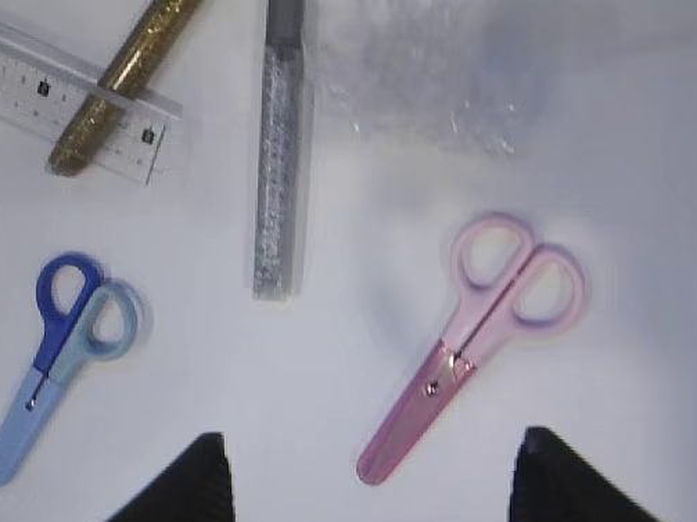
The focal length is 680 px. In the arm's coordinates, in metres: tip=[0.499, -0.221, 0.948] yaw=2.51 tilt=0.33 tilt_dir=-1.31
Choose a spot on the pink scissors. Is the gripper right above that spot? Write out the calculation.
Pink scissors: pixel (471, 342)
Going straight down, the gripper lands at: (459, 288)
Offset right in the picture ≈ 0.006 m
Offset up in the picture ≈ -0.020 m
Picture right, in the arm's axes = (cos(yaw), sin(yaw)) = (cos(2.51), sin(2.51)) = (-0.807, 0.590)
Picture up, in the arm's axes = (-sin(yaw), cos(yaw)) = (-0.590, -0.807)
Move = offset right * picture right + offset up * picture up = 0.006 * (-0.807, 0.590) + (-0.020) * (-0.590, -0.807) = (0.007, 0.020) m
Goal = tip + move = (0.499, -0.221) + (0.007, 0.020) = (0.506, -0.201) m
Distance to move = sqrt(0.007^2 + 0.020^2) = 0.021 m
Lined up (within 0.02 m)? 0.021 >= 0.02, so no
